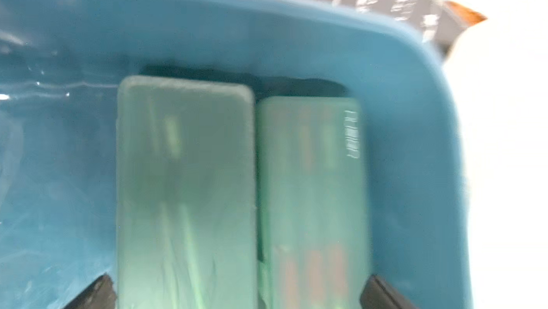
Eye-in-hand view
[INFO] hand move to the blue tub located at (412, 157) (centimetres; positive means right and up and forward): [9.0, 1.9, 5.6]
